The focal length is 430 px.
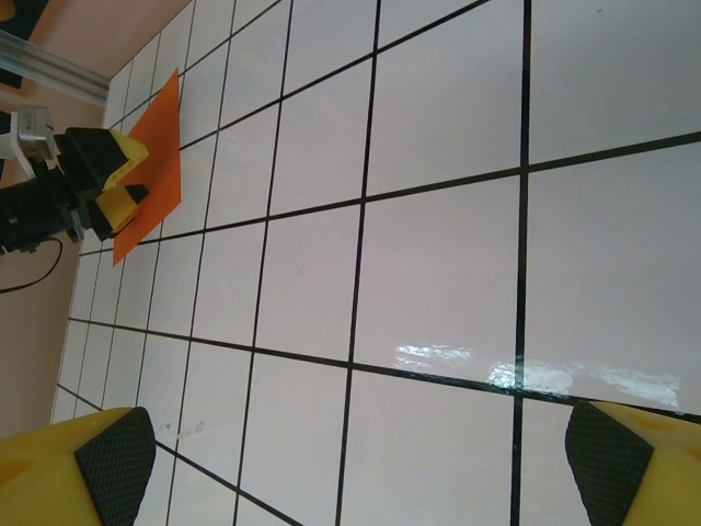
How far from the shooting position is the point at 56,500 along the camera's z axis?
6.5 cm

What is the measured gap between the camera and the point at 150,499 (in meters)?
0.388

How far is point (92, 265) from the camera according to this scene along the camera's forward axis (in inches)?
24.68

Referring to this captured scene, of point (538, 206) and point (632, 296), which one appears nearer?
point (632, 296)

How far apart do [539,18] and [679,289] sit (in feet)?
0.461

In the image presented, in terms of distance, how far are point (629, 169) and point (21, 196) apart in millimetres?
474

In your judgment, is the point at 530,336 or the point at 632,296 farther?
the point at 530,336

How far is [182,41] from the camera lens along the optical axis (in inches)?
20.43

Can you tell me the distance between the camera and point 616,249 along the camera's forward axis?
16.8 centimetres

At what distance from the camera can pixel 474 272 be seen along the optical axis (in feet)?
0.683

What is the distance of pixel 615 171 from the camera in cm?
17.3

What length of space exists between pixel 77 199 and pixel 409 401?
1.188ft

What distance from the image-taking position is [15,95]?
677 millimetres

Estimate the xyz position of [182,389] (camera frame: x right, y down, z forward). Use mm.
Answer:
(-151, 109, 386)

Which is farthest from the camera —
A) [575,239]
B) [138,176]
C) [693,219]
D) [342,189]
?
[138,176]

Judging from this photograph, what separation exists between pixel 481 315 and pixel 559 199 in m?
0.061

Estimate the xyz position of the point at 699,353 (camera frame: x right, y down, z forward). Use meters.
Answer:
(0.119, 0.029, 0.146)

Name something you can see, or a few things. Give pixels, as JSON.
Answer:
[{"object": "sheet", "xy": [153, 164]}]
